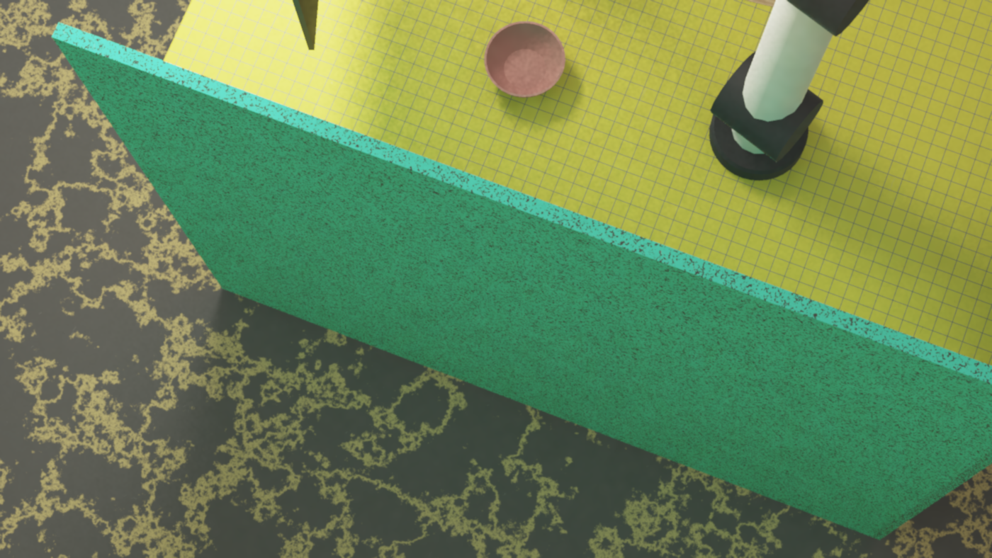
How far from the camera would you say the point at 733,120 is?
2374mm

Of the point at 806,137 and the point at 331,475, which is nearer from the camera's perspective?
the point at 806,137

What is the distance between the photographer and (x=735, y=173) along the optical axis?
8.126 ft

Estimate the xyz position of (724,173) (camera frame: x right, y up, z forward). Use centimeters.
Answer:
(30.9, 14.3, 249.0)

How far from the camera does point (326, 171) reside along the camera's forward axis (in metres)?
2.280

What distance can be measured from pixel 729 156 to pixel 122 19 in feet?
4.812

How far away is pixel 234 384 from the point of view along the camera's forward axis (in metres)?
3.279

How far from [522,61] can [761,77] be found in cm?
40.2

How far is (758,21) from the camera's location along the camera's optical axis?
100.21 inches

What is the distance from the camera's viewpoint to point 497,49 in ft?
8.278

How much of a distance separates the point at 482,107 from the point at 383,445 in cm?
91.2

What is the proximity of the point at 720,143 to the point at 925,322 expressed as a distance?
0.360 meters

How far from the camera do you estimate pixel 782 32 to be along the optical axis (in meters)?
2.142

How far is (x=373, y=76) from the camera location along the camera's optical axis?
2539 millimetres

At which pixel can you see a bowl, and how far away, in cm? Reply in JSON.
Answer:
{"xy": [524, 59], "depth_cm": 253.6}

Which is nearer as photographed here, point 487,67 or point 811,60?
point 811,60

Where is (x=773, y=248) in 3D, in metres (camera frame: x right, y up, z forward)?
(0.371, 0.041, 2.461)

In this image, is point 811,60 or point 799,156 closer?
point 811,60
